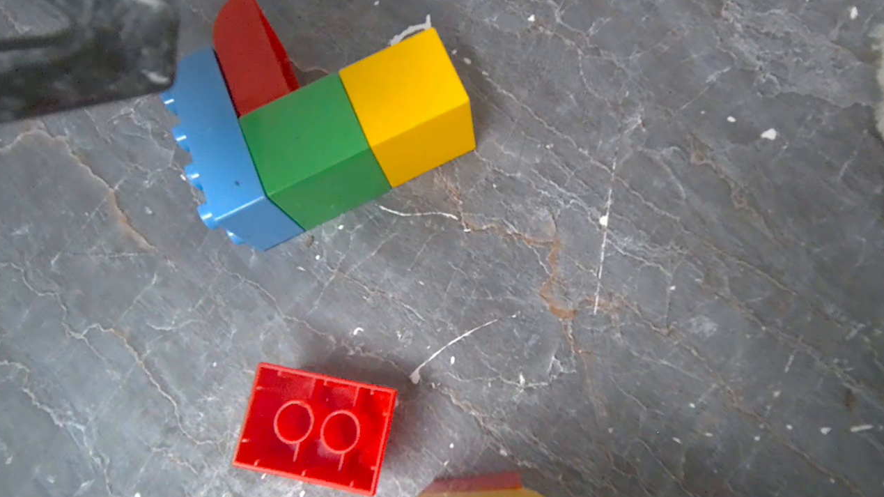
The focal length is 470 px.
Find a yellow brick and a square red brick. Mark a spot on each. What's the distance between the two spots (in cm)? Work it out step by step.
Yellow brick: at (403, 86), depth ≈ 16.6 cm
Square red brick: at (320, 420), depth ≈ 15.7 cm
Difference across the image ≈ 11.1 cm
Depth difference = 16.6 - 15.7 = 0.9 cm
Straight-line distance = √(difference across the image² + depth difference²) = √(11.1² + 0.9²) = 11.1 cm
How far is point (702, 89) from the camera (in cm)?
19.8
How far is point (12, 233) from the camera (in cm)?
19.4
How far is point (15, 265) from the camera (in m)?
0.19
